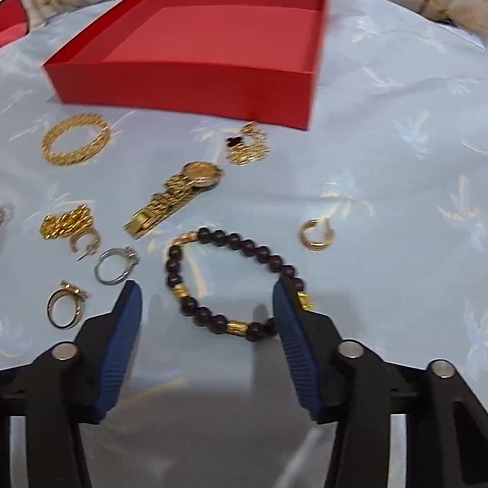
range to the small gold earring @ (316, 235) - 16.6 centimeters
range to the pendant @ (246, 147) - 21.9 centimeters
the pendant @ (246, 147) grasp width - 3.1 centimeters
